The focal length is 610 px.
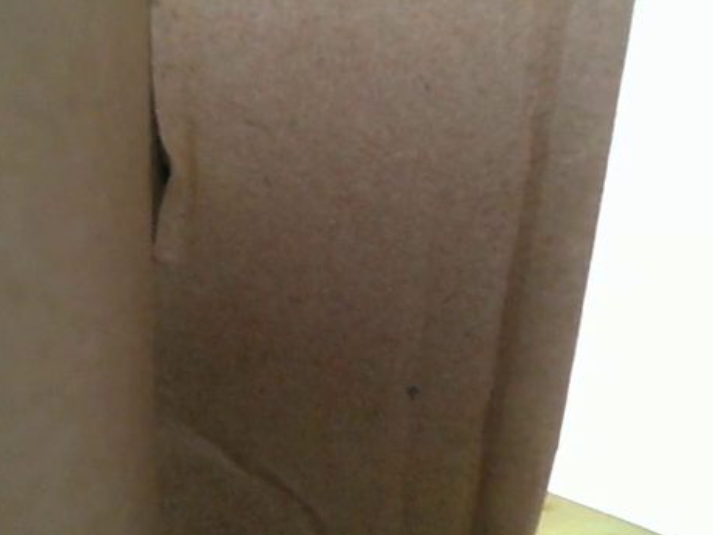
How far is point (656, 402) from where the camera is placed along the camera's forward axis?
7.93 inches

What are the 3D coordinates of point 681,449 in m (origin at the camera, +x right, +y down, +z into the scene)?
(0.104, 0.058, 0.196)

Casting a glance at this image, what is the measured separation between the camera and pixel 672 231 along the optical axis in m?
0.208

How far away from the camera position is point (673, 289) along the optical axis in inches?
8.05

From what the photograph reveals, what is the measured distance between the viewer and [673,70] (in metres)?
0.215

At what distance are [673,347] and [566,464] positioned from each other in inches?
2.08

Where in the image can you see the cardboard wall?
(351,269)

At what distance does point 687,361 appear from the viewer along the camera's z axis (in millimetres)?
200

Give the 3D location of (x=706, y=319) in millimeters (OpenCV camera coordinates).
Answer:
(113, 17, 199)

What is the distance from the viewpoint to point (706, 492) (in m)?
0.191

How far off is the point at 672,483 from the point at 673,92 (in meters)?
0.131

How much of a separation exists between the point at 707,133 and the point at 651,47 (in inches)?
1.47

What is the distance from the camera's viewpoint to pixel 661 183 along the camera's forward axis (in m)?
0.211

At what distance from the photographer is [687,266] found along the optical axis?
0.204m

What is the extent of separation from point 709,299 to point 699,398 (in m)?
0.032
